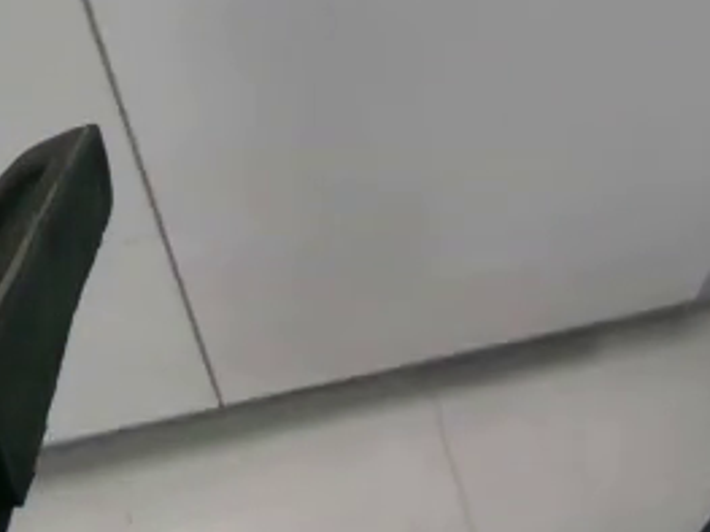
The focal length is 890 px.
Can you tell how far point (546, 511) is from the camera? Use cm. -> Approx. 72.9 cm
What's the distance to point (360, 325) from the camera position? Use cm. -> Approx. 62.4 cm
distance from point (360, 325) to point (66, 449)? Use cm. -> Approx. 30.6 cm
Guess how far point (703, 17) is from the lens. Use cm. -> Approx. 44.9 cm
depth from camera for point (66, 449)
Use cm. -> Approx. 76.7 cm
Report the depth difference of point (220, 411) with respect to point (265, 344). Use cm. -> Approx. 16.7 cm
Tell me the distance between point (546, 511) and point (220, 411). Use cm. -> Approx. 28.5 cm
